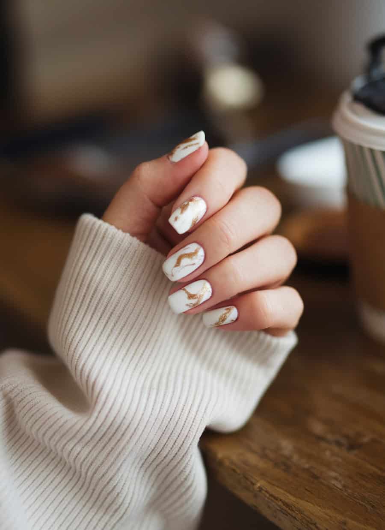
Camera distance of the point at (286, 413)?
32.8cm
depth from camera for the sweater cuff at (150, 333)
29.7cm
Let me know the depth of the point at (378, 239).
32.5cm
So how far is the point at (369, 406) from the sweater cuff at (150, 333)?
9.5cm
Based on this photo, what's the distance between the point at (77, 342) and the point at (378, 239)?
12.5cm
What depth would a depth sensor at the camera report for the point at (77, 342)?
28.8cm
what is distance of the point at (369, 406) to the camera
32.6cm
